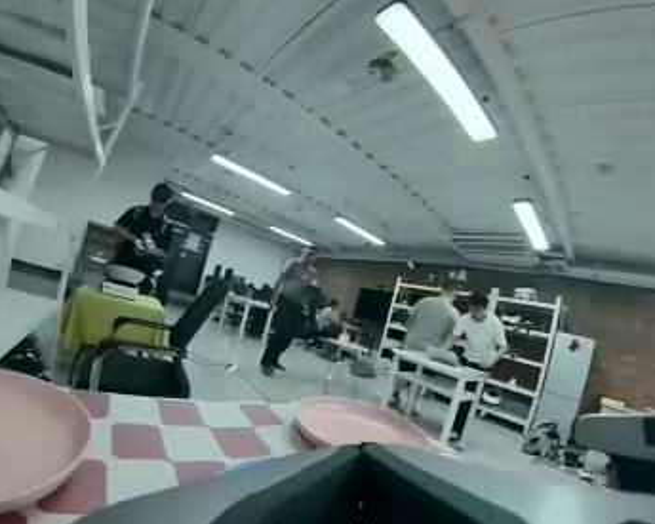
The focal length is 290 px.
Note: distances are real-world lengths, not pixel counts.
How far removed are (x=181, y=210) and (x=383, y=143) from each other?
13.598ft

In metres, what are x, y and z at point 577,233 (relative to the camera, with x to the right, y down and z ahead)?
(3.358, -0.510, 3.096)

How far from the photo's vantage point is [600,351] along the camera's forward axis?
285.6 centimetres

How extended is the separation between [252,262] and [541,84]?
557.8 centimetres

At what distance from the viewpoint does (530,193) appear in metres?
2.85

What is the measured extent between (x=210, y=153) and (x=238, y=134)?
947 millimetres

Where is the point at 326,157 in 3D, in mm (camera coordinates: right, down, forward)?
(-24, -1387, 3762)

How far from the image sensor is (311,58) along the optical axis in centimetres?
220.1

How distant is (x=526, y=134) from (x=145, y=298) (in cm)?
325.6

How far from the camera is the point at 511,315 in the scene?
3902 millimetres

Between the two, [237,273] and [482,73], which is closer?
[482,73]

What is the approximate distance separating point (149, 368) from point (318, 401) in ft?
3.86

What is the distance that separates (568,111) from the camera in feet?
5.48

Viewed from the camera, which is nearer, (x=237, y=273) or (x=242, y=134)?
(x=242, y=134)

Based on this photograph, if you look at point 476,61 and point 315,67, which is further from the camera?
point 315,67

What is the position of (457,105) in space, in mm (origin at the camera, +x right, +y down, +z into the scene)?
(849, -1085, 1745)

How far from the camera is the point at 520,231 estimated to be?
3783mm

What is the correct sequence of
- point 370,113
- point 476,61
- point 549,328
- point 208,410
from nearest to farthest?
point 208,410
point 476,61
point 370,113
point 549,328

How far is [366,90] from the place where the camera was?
2.41 metres

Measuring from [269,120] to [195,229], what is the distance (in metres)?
3.08

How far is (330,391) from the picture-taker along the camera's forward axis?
10.753 feet

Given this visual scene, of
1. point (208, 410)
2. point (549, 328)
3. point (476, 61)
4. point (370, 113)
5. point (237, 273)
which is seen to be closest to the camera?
point (208, 410)

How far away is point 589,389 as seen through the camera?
2762 mm
